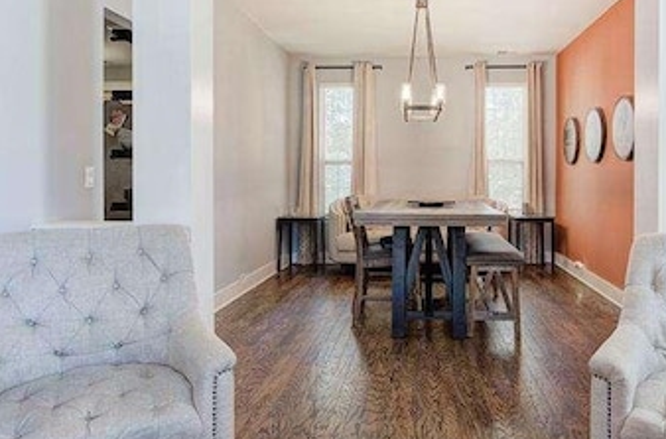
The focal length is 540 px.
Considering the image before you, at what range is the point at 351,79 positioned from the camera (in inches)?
262

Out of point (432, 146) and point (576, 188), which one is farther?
point (432, 146)

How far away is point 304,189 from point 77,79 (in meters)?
4.01

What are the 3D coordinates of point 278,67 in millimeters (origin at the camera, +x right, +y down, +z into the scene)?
(-578, -1756, 6286)

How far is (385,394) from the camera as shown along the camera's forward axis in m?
2.80

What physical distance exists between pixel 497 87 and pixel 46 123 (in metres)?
5.14

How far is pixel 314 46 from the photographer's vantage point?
20.3 ft

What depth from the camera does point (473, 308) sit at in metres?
4.11

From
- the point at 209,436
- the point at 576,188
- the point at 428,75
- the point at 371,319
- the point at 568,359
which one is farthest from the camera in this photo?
the point at 428,75

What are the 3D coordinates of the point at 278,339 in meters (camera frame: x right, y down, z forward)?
(-0.33, 0.79, 3.86)

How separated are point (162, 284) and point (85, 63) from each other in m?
1.38

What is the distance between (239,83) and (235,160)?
0.70 metres

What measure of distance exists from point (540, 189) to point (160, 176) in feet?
16.4

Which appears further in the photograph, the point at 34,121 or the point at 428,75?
the point at 428,75

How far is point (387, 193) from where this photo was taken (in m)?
6.81

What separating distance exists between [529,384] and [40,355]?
2.17 m

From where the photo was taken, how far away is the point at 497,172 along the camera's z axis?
6500 mm

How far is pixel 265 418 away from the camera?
2632 millimetres

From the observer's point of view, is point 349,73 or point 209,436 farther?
point 349,73

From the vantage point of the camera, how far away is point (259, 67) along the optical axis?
18.4ft

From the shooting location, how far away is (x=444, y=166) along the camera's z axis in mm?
6613

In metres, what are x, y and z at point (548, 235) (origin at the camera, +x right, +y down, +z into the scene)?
(2.65, 0.19, 6.33)

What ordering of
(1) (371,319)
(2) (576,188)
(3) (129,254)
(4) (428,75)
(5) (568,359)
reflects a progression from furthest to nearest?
(4) (428,75), (2) (576,188), (1) (371,319), (5) (568,359), (3) (129,254)
